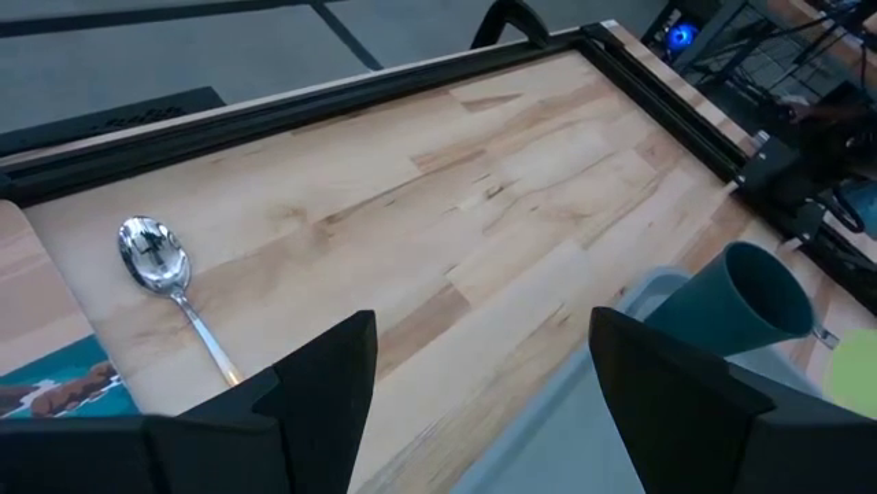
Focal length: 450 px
Query: Scanning the image from left to right, would you reach the spoon seen at (163, 275) after or before the gripper?
Result: Before.
Query: Which half of the picture would contain the picture booklet seen at (56, 382), left or right, after a flip that keeps the top and bottom edges where they are?
Result: Right.
Query: Say the spoon seen at (163, 275) is blown leftward. Does it drift toward the edge or the middle of the image?
Result: The edge.
Query: Does a band rising from the image's bottom edge touch the picture booklet seen at (56, 382) before it touches the spoon seen at (163, 275)?
Result: Yes.
Query: Which side of the image is free of the picture booklet seen at (56, 382), left or right?
Result: Right.
